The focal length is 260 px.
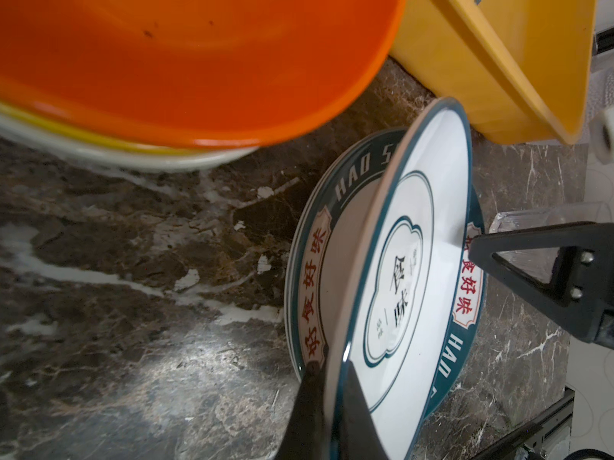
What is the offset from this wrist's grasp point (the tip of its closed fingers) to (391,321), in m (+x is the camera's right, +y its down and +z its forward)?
(0.045, 0.000, 0.059)

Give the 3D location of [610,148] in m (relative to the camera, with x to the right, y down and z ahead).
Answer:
(0.192, -0.048, 0.148)

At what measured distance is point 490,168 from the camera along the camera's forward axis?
0.932ft

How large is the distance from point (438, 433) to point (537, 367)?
0.275 meters

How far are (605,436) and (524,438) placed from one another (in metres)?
0.308

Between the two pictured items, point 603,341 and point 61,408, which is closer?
point 61,408

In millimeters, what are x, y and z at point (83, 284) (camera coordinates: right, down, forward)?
(-92, 21, 115)

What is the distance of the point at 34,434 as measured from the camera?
110 millimetres

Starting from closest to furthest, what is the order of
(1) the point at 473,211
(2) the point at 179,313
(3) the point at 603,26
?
(2) the point at 179,313 → (1) the point at 473,211 → (3) the point at 603,26

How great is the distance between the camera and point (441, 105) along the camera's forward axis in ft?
0.370

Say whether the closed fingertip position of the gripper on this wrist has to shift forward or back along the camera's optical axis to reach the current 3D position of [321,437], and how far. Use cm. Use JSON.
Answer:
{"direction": "back", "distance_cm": 2.8}

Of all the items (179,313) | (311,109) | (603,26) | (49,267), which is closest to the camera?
(311,109)

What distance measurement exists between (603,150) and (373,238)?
20.2 centimetres

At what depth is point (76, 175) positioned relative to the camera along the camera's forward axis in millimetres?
113

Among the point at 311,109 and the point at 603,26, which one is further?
the point at 603,26

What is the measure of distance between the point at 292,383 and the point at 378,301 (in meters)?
0.080

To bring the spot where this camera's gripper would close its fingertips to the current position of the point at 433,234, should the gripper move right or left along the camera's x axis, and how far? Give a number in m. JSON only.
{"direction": "right", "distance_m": 0.086}

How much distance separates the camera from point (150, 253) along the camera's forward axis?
0.126 metres

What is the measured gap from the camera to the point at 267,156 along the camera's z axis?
15.1cm

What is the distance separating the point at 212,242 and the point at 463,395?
1.023 ft

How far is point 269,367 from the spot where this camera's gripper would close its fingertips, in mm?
75

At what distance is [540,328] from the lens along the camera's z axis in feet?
1.274

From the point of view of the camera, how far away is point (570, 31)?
9.78 inches

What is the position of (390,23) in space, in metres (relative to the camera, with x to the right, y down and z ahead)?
(0.021, -0.049, 0.063)

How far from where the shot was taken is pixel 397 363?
0.546ft

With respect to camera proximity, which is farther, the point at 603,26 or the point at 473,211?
the point at 603,26

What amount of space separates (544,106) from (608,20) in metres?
0.655
